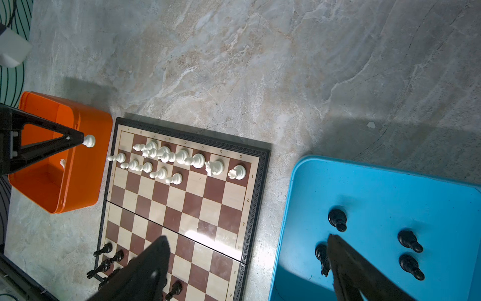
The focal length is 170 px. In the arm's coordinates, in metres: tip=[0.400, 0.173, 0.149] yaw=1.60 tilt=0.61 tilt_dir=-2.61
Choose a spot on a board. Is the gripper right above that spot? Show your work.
Board: pixel (203, 212)
Where the gripper would land: (279, 194)
Offset right in the image: about -0.110 m
Offset up in the image: about -0.028 m
Image right, in the arm's axes = (cos(yaw), sin(yaw)) = (cos(1.60), sin(1.60)) = (-0.029, 1.000)
Image up, in the arm's axes = (-sin(yaw), cos(yaw)) = (-1.000, -0.029)
Move = offset right * image right + offset up * image up = -0.110 * (-0.029, 1.000) + (-0.028) * (-1.000, -0.029) = (0.031, -0.109) m
Goal = tip + move = (0.400, 0.173) + (0.031, -0.109) = (0.431, 0.064) m
Distance to move = sqrt(0.031^2 + (-0.109)^2) = 0.113 m
Lined up (within 0.02 m)? 0.113 >= 0.02, so no
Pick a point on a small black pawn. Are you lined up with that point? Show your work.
Small black pawn: pixel (409, 265)
Where the gripper would land: (279, 194)
Offset right in the image: about 0.132 m
Offset up in the image: about -0.058 m
Image right, in the arm's axes = (cos(yaw), sin(yaw)) = (cos(1.60), sin(1.60)) = (-0.029, 1.000)
Image up, in the arm's axes = (-sin(yaw), cos(yaw)) = (-1.000, -0.029)
Move = offset right * image right + offset up * image up = 0.132 * (-0.029, 1.000) + (-0.058) * (-1.000, -0.029) = (0.054, 0.134) m
Goal = tip + move = (0.400, 0.173) + (0.054, 0.134) = (0.454, 0.307) m
Distance to move = sqrt(0.054^2 + 0.134^2) = 0.144 m
Lined up (within 0.02 m)? 0.144 >= 0.02, so no
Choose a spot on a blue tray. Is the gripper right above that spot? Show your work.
Blue tray: pixel (388, 201)
Where the gripper would land: (279, 194)
Offset right in the image: about 0.120 m
Offset up in the image: about -0.001 m
Image right, in the arm's axes = (cos(yaw), sin(yaw)) = (cos(1.60), sin(1.60)) = (-0.029, 1.000)
Image up, in the arm's axes = (-sin(yaw), cos(yaw)) = (-1.000, -0.029)
Move = offset right * image right + offset up * image up = 0.120 * (-0.029, 1.000) + (-0.001) * (-1.000, -0.029) = (-0.002, 0.120) m
Goal = tip + move = (0.400, 0.173) + (-0.002, 0.120) = (0.398, 0.293) m
Distance to move = sqrt((-0.002)^2 + 0.120^2) = 0.120 m
Lined up (within 0.02 m)? 0.120 >= 0.02, so no
